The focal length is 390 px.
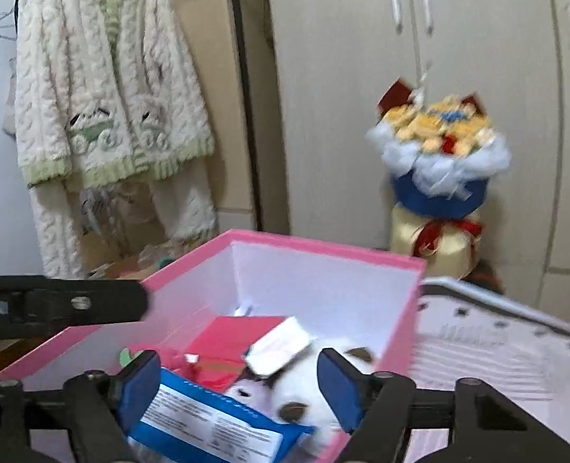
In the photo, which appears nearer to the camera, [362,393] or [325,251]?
[362,393]

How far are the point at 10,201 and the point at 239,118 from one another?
3.068 feet

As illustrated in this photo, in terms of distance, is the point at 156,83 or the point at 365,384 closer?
the point at 365,384

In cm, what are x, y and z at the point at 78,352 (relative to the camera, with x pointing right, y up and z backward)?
(-15.4, -9.0, -25.7)

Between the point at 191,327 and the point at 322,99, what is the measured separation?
29.19 inches

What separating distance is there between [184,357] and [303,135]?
770mm

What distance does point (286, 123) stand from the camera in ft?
3.293

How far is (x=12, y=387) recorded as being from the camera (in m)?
0.071

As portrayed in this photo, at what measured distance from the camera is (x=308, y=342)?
24.1cm

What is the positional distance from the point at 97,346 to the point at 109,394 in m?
0.217

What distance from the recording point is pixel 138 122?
982 mm

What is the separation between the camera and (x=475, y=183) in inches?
25.94

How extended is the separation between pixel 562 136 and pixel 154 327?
37.01 inches

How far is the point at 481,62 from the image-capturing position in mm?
771

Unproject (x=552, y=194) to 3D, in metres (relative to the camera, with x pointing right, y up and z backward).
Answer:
(0.657, 0.106, -0.801)

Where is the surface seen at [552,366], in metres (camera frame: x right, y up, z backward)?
(0.292, -0.133, -0.334)

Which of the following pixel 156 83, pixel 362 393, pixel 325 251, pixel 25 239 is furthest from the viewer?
pixel 25 239

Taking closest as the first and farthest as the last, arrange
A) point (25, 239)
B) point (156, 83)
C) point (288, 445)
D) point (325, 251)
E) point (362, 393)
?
point (362, 393)
point (288, 445)
point (325, 251)
point (156, 83)
point (25, 239)

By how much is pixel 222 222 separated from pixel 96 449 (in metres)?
1.294

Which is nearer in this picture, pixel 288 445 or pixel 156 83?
pixel 288 445

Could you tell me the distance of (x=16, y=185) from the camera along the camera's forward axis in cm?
126.0

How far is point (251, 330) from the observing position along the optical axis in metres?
0.341

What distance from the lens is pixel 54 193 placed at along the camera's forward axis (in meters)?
0.865
